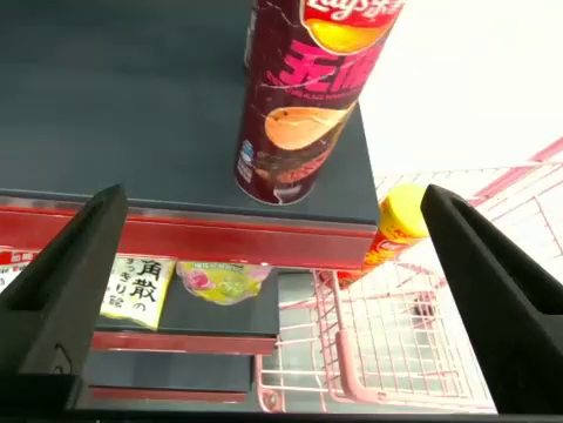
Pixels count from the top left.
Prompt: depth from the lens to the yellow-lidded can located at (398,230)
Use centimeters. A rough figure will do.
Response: 47

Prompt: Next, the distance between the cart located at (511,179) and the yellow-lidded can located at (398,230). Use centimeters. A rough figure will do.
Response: 34

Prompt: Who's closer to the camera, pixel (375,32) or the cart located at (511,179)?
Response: pixel (375,32)

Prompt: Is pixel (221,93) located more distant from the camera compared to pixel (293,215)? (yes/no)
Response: yes

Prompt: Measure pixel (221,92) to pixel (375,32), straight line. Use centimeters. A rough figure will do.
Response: 21

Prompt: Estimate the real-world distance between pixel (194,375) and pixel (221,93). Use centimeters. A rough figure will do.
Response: 83

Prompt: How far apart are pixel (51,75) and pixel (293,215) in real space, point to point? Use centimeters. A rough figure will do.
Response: 25

